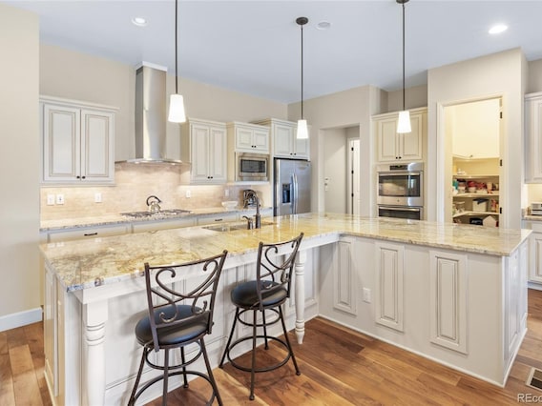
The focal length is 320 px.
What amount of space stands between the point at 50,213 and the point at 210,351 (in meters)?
2.66

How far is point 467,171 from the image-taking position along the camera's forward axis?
17.4ft

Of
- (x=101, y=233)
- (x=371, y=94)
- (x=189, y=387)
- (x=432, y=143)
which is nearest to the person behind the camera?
(x=189, y=387)

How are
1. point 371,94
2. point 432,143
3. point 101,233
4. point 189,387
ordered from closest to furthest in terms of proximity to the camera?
point 189,387
point 101,233
point 432,143
point 371,94

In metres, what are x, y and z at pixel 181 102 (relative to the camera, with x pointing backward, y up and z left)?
(-2.28, 0.72, 0.64)

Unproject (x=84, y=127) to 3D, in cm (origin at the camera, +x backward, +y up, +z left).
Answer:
(-352, 84, 206)

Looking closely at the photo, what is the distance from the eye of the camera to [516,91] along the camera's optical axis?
361 centimetres

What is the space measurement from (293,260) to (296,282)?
428 mm

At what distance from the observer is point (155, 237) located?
7.81 ft

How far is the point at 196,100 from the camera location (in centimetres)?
487

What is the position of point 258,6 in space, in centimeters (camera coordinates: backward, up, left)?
(-281, 175, 11)

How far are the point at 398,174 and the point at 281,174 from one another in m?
1.85

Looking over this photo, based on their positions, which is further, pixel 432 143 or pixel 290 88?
pixel 290 88

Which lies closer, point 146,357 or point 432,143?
point 146,357

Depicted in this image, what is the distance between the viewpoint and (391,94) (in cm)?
537

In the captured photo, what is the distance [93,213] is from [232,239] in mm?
2520

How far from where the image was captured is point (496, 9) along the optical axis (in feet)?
9.33

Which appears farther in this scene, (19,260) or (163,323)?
(19,260)

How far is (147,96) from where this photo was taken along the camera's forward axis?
13.5 ft

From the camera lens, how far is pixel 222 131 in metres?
4.81

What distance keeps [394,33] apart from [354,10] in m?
0.68

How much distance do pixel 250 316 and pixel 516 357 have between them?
2.01 m

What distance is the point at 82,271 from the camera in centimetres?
153
